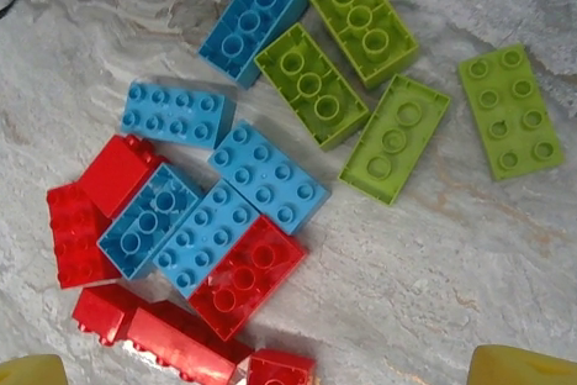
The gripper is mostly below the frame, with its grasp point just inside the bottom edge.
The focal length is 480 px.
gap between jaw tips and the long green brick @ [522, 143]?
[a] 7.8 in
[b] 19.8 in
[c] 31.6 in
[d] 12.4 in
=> [a]
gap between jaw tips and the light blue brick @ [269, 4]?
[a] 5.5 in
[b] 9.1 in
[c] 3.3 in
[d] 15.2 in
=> [b]
